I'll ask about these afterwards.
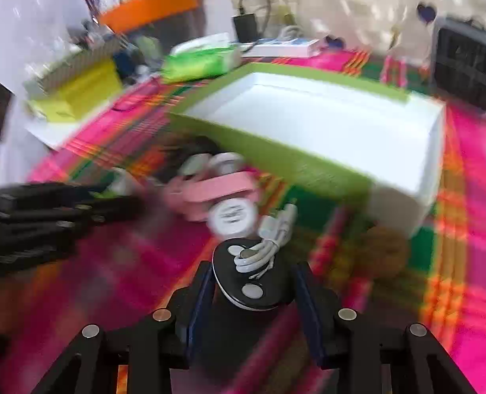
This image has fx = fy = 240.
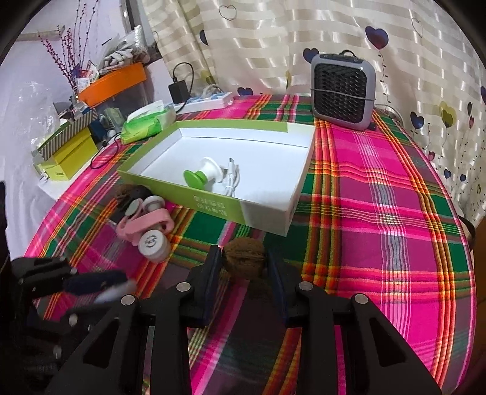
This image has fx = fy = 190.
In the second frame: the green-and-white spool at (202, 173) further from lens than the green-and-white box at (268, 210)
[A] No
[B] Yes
B
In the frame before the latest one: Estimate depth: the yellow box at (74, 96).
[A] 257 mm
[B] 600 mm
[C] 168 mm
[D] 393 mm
D
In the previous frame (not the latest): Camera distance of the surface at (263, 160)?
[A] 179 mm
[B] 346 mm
A
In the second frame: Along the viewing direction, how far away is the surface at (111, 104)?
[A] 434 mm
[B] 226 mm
A
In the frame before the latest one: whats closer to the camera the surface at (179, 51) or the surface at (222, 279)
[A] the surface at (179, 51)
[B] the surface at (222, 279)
B
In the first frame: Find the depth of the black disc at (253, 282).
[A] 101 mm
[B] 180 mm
A
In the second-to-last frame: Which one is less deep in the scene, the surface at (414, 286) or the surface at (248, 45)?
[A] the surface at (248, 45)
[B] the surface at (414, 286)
B
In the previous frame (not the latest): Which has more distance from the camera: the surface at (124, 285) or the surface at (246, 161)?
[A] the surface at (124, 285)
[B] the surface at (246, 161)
B
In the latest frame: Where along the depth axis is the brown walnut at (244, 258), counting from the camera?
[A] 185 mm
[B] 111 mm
B
